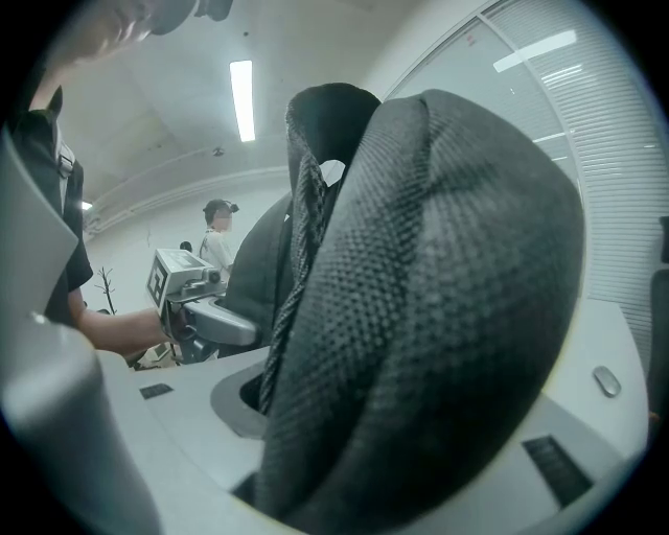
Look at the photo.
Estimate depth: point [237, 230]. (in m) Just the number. 2.81
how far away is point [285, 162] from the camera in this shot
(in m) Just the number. 2.62
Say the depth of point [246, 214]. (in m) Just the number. 2.86
